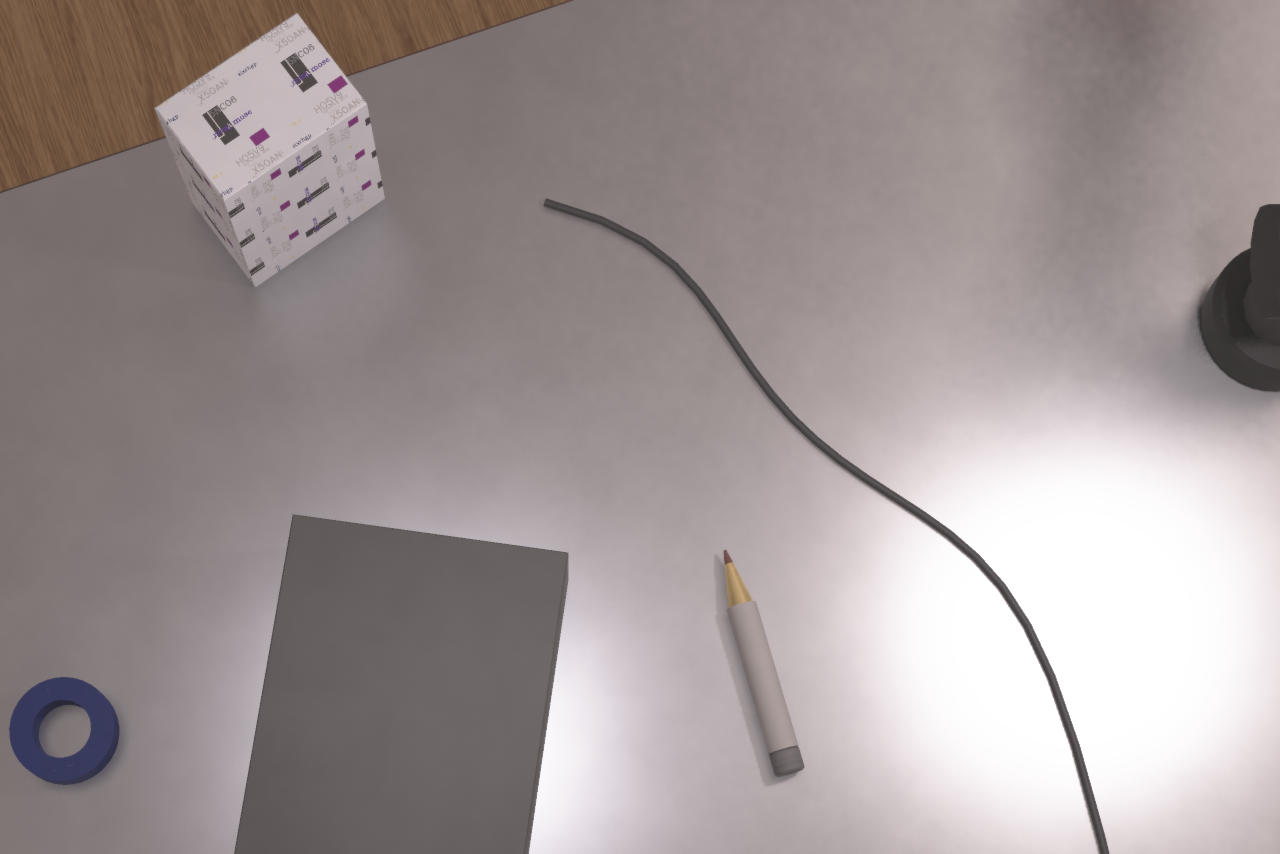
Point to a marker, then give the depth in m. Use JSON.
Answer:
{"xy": [761, 675], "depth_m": 1.495}

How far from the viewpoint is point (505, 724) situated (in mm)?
1418

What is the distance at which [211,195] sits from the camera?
1452 millimetres

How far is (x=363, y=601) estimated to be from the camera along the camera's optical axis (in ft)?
4.70

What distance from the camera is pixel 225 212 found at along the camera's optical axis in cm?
144.4

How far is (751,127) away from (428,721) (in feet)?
1.37

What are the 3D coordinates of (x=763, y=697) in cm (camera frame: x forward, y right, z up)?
(149.2, 6.9, -15.1)

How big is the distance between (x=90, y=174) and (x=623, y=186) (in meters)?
0.31

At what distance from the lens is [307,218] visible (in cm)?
151.9

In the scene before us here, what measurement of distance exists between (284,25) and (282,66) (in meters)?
0.02

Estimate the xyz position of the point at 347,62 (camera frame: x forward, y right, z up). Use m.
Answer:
(2.473, -0.270, 0.337)

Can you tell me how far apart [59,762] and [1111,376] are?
639 millimetres

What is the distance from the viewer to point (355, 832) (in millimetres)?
1402

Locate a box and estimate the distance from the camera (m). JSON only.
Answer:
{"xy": [274, 149], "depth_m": 1.421}

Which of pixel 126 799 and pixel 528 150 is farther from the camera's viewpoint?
pixel 528 150

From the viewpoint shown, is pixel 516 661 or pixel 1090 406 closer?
pixel 516 661

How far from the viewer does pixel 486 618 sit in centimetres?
143.2

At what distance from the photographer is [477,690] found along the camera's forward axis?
4.666ft
